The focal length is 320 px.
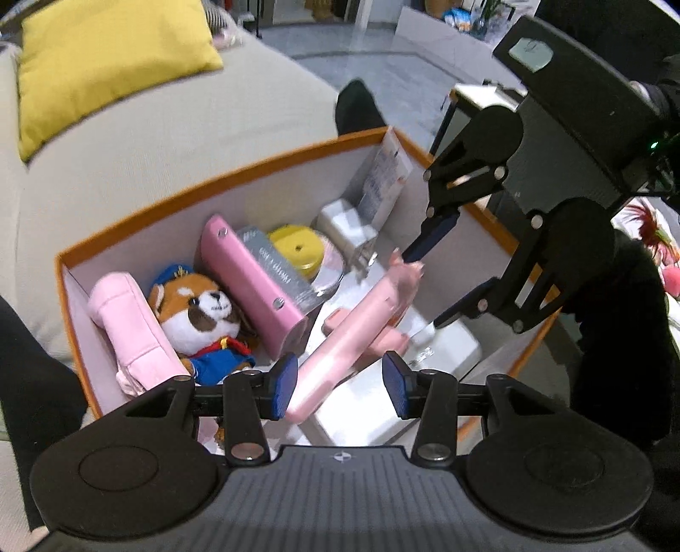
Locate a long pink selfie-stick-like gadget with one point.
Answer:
(361, 323)

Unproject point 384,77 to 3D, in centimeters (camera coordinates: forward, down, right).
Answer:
(150.8, -116.0, 24.3)

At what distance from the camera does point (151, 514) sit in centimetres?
3.6

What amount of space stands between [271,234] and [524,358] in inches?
8.65

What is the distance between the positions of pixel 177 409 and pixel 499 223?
245mm

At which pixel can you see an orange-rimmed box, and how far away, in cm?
[257, 168], 20.7 cm

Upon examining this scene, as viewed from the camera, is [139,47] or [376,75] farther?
[376,75]

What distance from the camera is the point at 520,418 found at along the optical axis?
0.07 m

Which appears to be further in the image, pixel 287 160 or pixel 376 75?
pixel 376 75

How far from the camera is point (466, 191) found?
18.8 centimetres

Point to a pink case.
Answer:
(251,280)

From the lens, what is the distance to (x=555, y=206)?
0.14 metres

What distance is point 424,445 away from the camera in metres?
0.06

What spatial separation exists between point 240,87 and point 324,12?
268.2 centimetres

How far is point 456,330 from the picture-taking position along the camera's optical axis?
0.28 meters

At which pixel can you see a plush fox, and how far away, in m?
(204,314), 0.200 m

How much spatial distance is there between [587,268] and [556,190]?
0.04 meters

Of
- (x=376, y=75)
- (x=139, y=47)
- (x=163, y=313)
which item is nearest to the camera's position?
(x=163, y=313)

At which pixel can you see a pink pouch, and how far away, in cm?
[132, 327], 15.5 cm

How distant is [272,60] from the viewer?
22.34 inches

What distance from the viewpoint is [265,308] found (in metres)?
0.20

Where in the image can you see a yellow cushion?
[106,64]

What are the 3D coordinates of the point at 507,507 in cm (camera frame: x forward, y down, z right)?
(3.9, 3.9, 2.9)
